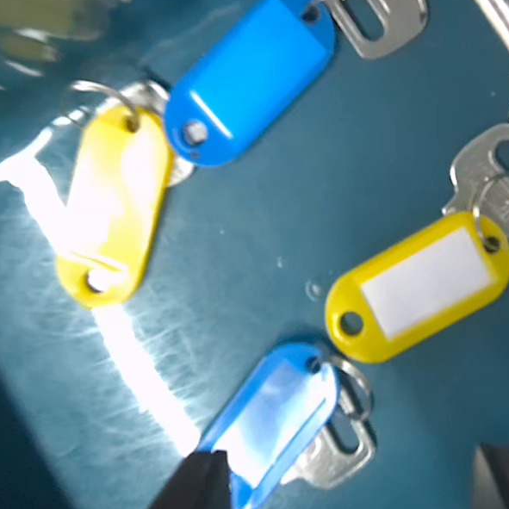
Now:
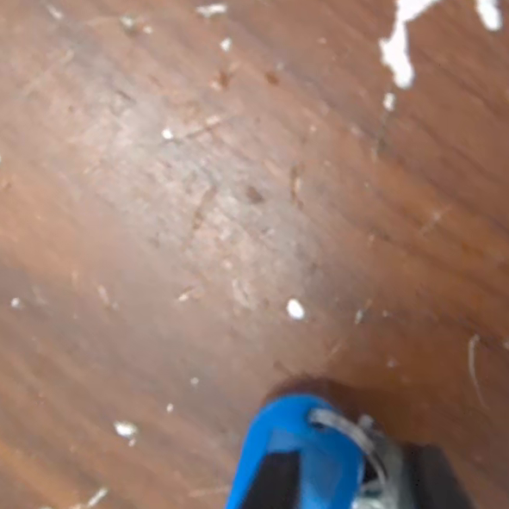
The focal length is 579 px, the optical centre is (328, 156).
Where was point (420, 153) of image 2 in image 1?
out of view
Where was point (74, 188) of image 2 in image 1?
out of view
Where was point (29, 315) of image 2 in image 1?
out of view
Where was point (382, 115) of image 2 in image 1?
out of view
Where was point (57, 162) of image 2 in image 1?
out of view
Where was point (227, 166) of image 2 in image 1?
out of view
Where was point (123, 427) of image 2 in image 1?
out of view
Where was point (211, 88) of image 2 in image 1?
out of view
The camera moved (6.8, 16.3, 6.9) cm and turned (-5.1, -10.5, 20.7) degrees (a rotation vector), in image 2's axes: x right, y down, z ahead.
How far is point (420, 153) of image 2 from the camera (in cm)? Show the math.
Same point in image 1: out of view, so can't triangulate
Depth by eye ≈ 9.7 cm
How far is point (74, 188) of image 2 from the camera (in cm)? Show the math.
Same point in image 1: out of view, so can't triangulate
Depth by eye ≈ 10.8 cm
